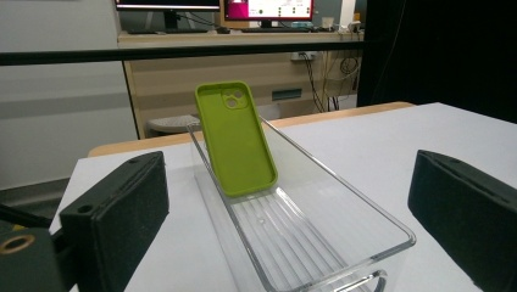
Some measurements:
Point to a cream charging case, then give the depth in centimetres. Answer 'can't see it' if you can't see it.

can't see it

